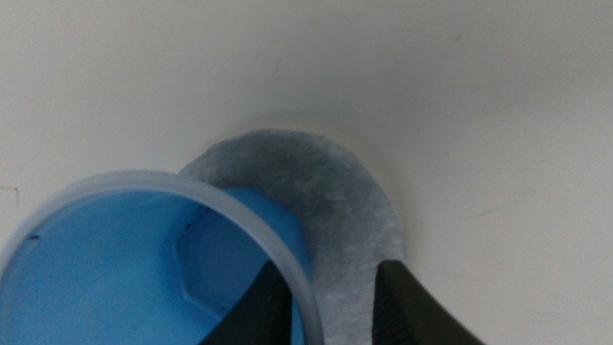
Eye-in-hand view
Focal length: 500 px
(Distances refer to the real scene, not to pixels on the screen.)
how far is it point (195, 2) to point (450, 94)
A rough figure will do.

0.10 meters

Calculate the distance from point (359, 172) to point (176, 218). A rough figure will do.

0.06 meters

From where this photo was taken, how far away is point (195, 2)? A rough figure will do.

0.18 meters

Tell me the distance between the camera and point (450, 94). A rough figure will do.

0.17 meters

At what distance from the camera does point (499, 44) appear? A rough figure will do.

0.17 meters

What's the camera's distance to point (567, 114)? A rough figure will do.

0.17 meters

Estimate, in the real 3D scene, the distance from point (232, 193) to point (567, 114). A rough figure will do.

0.12 meters

